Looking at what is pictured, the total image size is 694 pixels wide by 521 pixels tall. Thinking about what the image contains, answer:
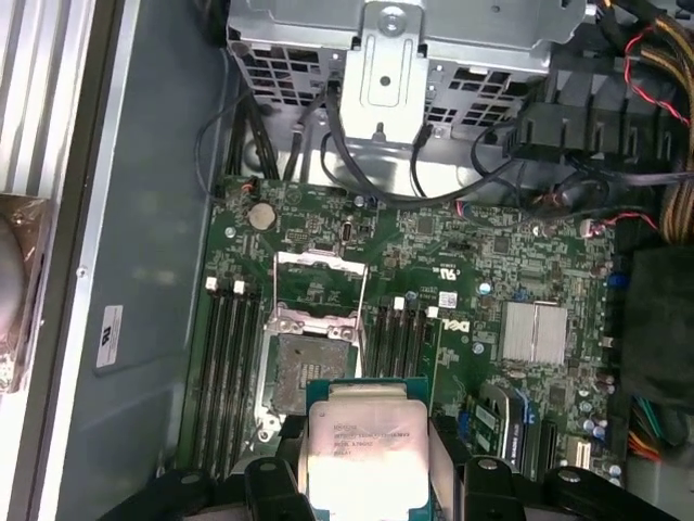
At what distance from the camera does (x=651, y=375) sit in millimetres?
264

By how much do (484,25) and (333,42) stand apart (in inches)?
3.52

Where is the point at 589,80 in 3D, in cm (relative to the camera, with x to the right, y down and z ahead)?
(14.3, -10.8, 24.9)

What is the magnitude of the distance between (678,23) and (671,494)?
0.929ft

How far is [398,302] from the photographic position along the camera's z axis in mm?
304

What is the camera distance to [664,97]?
9.75 inches

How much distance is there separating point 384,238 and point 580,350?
0.167 metres

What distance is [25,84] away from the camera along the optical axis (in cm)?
36.5

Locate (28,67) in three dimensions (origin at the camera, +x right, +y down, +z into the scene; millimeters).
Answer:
(-272, -170, 366)

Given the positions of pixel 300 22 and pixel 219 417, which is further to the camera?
pixel 219 417

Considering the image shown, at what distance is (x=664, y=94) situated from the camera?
0.813 ft

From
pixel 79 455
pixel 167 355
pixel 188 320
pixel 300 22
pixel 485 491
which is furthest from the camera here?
pixel 188 320

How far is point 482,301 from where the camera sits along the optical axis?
12.50 inches

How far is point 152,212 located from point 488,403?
9.20 inches

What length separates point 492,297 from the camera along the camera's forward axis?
0.319 m

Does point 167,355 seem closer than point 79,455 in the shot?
No

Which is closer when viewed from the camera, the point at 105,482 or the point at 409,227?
the point at 105,482

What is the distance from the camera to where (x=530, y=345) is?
307 mm

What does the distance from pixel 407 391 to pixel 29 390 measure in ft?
0.497

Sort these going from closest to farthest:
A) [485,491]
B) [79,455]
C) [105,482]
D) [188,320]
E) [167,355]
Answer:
[485,491] < [79,455] < [105,482] < [167,355] < [188,320]

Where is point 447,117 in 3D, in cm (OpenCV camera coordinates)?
(7.8, -11.2, 32.7)

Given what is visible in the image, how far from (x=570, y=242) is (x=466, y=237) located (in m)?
0.078

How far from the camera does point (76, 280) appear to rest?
17.6 centimetres
